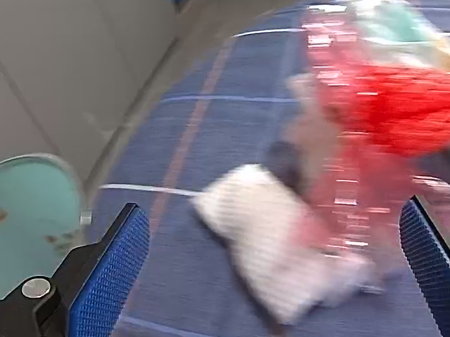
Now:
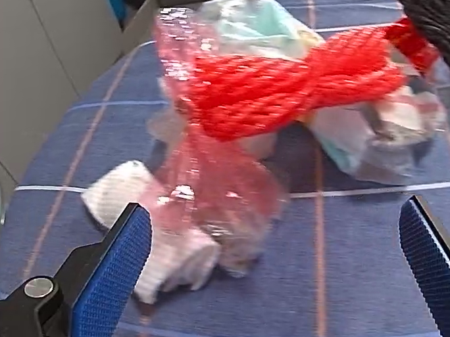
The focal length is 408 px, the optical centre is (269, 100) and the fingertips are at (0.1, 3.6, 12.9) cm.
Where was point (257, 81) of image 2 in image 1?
[433, 96]
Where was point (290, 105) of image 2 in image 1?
out of view
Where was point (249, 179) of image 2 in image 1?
[405, 194]
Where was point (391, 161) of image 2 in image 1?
out of view
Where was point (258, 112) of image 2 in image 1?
[433, 127]
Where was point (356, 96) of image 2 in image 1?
out of view
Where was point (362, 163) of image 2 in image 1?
out of view
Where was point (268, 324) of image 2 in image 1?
out of view
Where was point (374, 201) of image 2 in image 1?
out of view
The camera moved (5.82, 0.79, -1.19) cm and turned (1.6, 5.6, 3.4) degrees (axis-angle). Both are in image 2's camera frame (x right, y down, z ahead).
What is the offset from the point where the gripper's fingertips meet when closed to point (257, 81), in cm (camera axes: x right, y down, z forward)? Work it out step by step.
In image 1: (433, 96)
Lens distortion: large, but it has little effect on this depth
Without the rotation = (433, 96) rotated by (-1.6, -5.6, -3.4) degrees = (388, 99)
Disparity in x = 388 - 257 = 131 px
Pixels from centre = 388 - 269 = 119 px
Depth = (focal length * move right - pixels from centre * move ahead) / disparity = (408 * 5.82 - 119 * (-1.19)) / 131 = (2374.56 - (-141.61)) / 131 = 2516.17 / 131 = 19.2 cm
Right of the camera = (x - centre x) * depth / focal length = (257 - 269) * 19.2 / 408 = -0.6 cm
Down from the camera = (y - centre y) * depth / focal length = (81 - 100) * 19.2 / 408 = -0.9 cm
Offset = (right, down, depth) - fingertips = (-0.6, -0.9, 19.2) - (0.1, 3.6, 12.9) = (-0.7, -4.5, 6.3) cm
Would closing now pinch that exact spot? no
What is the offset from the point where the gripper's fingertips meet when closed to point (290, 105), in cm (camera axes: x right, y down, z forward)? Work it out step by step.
In image 1: out of view, so can't triangulate
Depth by eye ~ 18.5 cm
Right of the camera = (x - centre x) * depth / focal length = (290 - 269) * 18.5 / 408 = 1.0 cm
Down from the camera = (y - centre y) * depth / focal length = (105 - 100) * 18.5 / 408 = 0.2 cm
Offset = (right, down, depth) - fingertips = (1.0, 0.2, 18.5) - (0.1, 3.6, 12.9) = (0.9, -3.4, 5.6) cm
Would closing now pinch that exact spot? no
